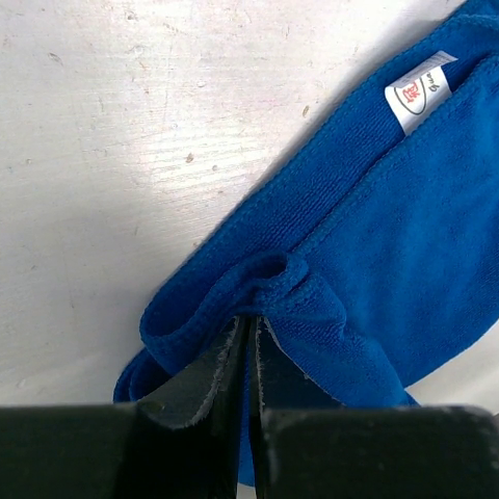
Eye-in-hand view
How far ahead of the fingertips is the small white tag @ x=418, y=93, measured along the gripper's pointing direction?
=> 6.3 cm
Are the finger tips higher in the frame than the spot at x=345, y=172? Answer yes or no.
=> no
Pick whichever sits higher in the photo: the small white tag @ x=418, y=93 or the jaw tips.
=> the small white tag @ x=418, y=93
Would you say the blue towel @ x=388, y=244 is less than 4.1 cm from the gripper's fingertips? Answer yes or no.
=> no
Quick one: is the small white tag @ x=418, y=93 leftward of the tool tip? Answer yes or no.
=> no
